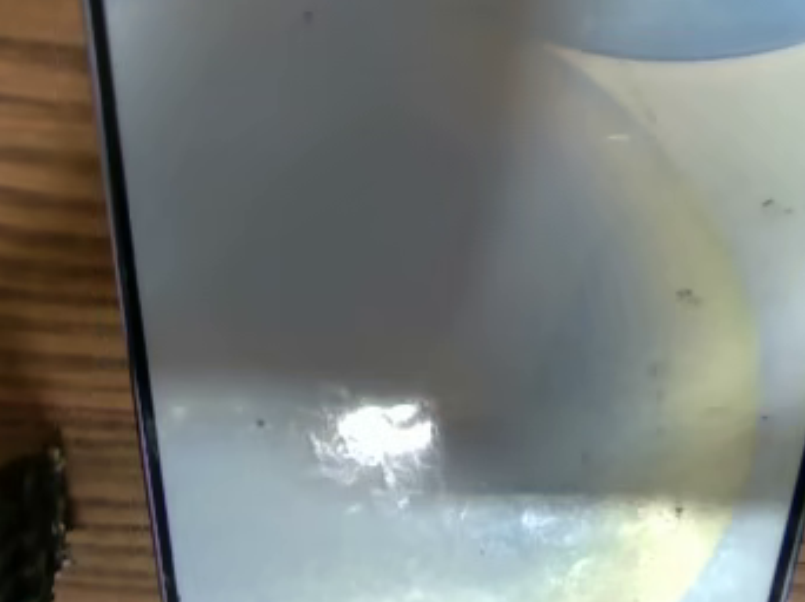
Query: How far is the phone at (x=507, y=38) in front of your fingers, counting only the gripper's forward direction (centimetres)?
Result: The phone at (x=507, y=38): 0.6 centimetres.
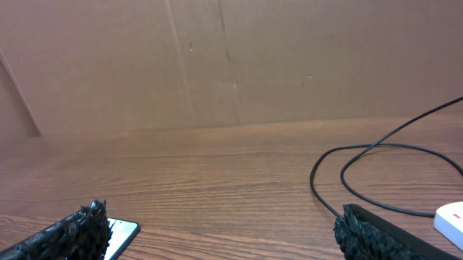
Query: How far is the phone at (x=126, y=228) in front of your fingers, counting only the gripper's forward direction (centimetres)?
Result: The phone at (x=126, y=228): 19.0 centimetres.
